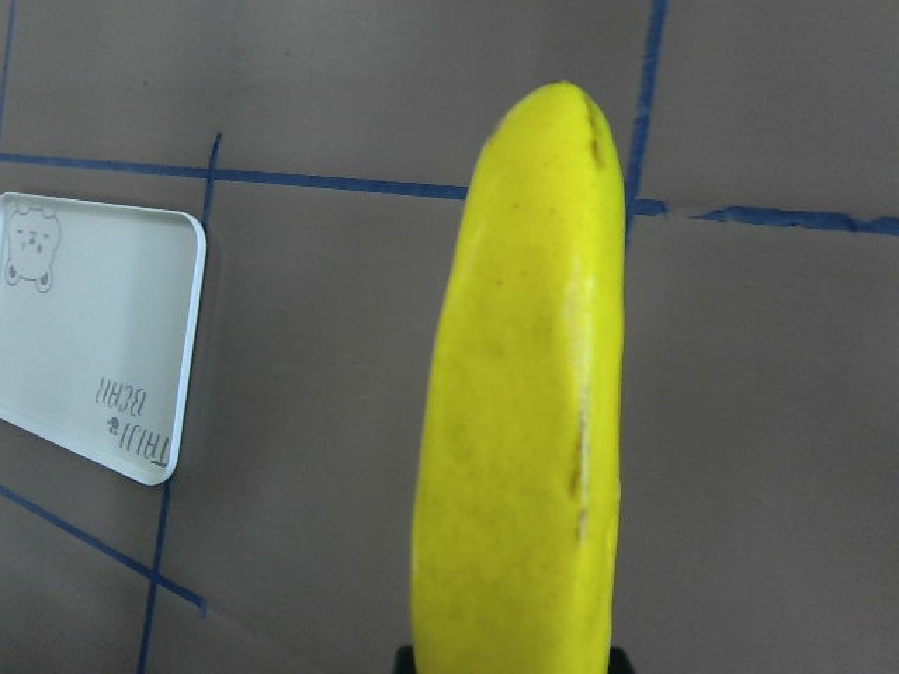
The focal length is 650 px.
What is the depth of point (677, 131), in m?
0.41
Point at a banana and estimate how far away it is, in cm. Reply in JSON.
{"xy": [516, 497], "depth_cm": 11.5}
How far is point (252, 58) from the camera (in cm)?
59.7
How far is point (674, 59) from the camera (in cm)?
41.2
